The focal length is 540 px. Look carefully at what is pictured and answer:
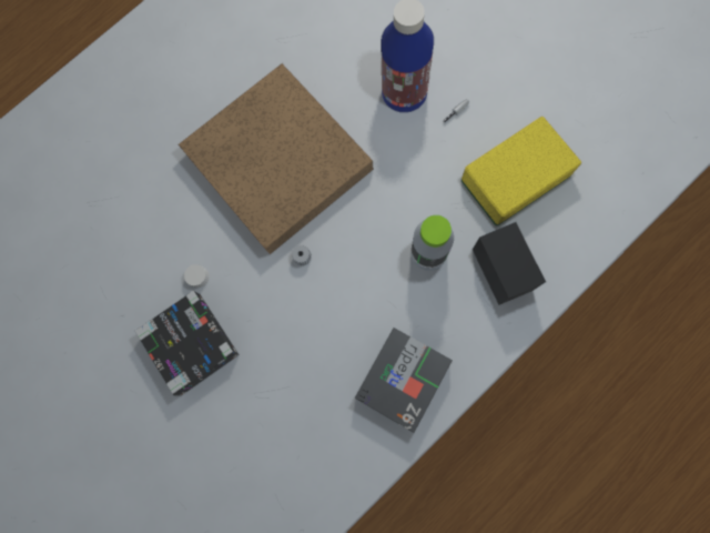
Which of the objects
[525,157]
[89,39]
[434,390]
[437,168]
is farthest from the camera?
[89,39]

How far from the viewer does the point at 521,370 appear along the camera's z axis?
1478 mm

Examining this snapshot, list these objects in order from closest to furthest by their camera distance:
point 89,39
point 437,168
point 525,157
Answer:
point 525,157 < point 437,168 < point 89,39

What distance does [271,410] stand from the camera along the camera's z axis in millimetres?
597

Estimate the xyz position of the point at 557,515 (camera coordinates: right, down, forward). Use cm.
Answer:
(52.1, 64.1, 139.5)

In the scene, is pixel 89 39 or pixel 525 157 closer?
pixel 525 157

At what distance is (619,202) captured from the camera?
0.624 m

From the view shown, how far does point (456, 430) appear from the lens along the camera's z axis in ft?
4.772

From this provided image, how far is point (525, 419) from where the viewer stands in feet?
4.757

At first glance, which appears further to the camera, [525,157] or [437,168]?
[437,168]

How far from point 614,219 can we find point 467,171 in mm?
179

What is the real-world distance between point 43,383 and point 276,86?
1.437 ft

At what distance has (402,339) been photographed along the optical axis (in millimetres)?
578

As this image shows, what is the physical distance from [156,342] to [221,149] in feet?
0.764

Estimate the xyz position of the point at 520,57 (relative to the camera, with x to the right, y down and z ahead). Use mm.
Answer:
(205, -259, 671)

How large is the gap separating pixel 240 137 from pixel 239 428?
1.091 feet

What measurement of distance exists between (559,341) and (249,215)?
1137mm

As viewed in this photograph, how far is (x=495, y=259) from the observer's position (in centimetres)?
56.5

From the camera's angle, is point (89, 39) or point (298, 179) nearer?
point (298, 179)

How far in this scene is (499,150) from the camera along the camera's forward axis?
60.5 cm

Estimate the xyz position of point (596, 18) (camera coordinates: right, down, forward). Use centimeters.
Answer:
(30.1, -30.9, 67.6)

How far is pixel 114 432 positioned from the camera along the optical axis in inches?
23.72

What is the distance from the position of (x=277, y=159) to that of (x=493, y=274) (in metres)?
0.277
